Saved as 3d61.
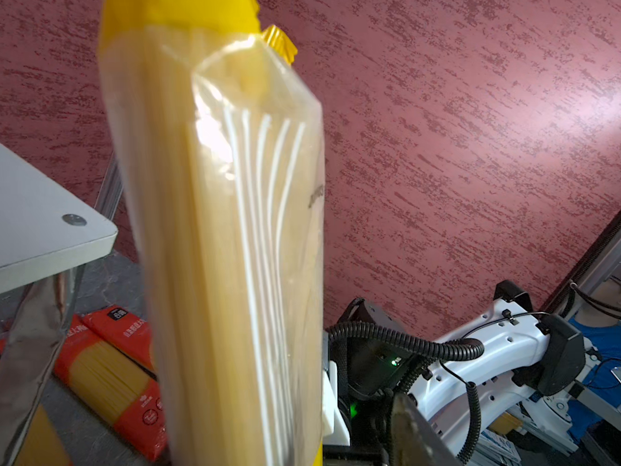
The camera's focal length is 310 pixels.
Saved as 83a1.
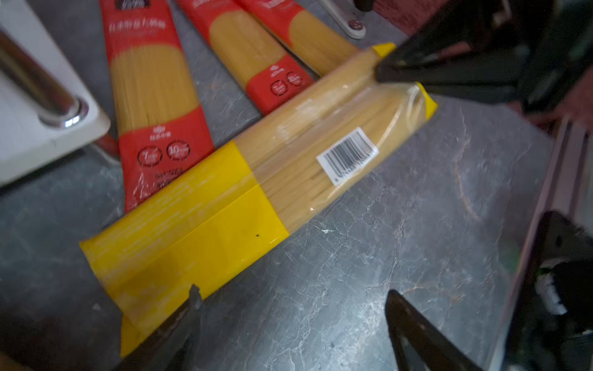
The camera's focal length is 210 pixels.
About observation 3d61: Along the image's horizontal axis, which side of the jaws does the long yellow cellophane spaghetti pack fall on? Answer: Left.
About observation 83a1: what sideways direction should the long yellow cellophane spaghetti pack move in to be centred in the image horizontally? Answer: Right.
